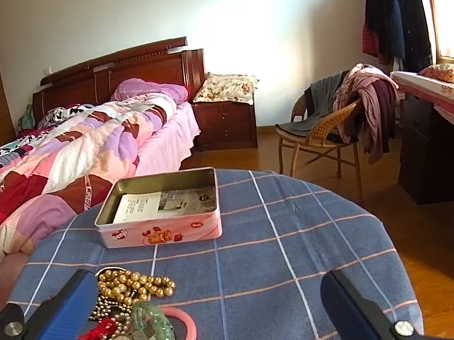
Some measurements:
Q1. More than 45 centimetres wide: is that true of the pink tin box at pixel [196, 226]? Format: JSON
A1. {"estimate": false}

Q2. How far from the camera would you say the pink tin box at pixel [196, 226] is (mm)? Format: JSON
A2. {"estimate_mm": 390}

